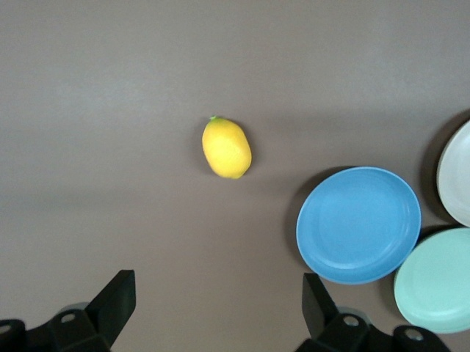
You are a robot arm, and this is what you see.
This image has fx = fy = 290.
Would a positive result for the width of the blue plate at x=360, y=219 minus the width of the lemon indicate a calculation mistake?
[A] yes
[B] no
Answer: B
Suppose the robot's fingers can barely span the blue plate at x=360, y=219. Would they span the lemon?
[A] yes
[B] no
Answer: A
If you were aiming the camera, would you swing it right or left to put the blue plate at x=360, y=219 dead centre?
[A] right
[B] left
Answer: A
